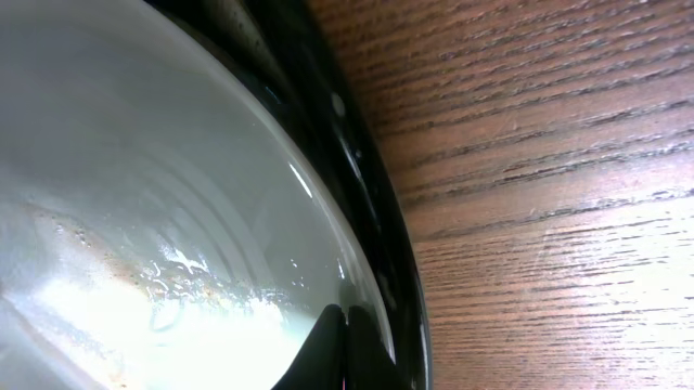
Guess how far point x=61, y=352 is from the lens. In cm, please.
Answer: Estimated at 14.9 centimetres.
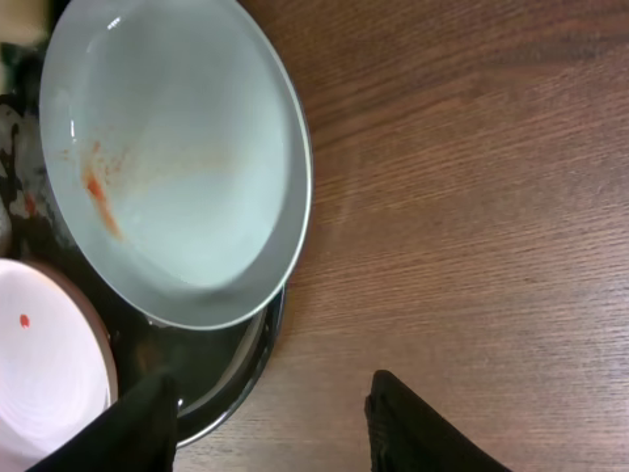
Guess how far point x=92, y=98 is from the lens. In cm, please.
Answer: Estimated at 25.1 centimetres.
